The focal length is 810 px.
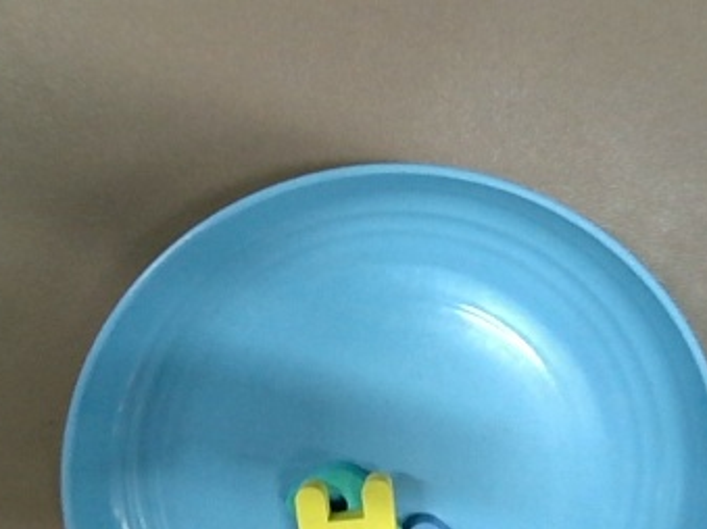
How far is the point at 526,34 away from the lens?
0.245 m

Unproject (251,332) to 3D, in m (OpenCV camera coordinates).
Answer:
(-0.031, 0.021, 0.248)

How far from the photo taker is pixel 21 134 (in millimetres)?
256

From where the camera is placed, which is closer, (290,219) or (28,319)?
(290,219)

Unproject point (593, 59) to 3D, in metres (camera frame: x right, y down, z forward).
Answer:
(0.072, -0.062, 0.244)

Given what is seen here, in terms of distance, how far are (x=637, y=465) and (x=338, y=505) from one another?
0.095 meters

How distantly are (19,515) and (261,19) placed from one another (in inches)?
6.98

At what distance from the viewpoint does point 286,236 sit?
0.239m

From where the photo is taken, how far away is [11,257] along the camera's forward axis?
0.260 m

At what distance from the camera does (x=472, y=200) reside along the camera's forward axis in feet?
0.760

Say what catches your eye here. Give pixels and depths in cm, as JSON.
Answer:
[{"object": "blue plate", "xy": [153, 436], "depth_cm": 24.9}]

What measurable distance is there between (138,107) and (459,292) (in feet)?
0.369

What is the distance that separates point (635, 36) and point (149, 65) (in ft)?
0.480

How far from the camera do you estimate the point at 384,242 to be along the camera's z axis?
0.241 meters

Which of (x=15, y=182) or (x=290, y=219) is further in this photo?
(x=15, y=182)

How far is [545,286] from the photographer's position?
0.240 m

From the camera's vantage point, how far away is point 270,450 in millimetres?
252
